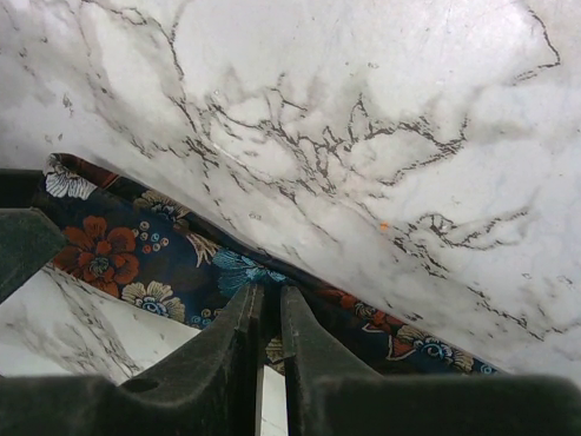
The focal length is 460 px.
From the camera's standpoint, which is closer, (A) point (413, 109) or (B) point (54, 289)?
(A) point (413, 109)

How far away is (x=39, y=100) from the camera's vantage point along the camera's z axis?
0.18 meters

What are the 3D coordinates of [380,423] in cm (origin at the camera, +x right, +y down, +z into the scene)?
(0.6, 1.4, 3.1)

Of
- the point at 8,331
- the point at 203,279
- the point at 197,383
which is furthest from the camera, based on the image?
the point at 8,331

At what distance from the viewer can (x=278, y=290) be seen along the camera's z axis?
0.14 meters

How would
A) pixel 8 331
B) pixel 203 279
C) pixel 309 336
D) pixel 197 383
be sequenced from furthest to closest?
pixel 8 331
pixel 203 279
pixel 309 336
pixel 197 383

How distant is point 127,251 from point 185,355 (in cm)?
7.3

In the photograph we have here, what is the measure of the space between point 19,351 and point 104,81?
0.16m

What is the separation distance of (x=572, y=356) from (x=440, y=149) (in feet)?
0.21

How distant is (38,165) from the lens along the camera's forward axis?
7.64 inches

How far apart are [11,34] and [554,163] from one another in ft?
0.65

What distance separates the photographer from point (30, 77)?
183mm

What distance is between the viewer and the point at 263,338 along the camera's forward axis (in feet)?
0.46

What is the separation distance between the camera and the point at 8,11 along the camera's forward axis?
18.0cm

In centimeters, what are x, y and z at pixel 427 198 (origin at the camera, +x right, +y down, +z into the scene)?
(3.7, -0.5, 12.6)

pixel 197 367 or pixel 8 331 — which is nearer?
pixel 197 367

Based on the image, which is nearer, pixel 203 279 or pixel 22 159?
pixel 203 279

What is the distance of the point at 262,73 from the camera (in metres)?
0.14

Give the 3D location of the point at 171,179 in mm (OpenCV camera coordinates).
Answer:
(-42, -13, 164)

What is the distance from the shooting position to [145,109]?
0.531ft

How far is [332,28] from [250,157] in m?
0.04

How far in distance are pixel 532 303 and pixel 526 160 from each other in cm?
3.8

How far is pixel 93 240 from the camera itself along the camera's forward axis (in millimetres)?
153
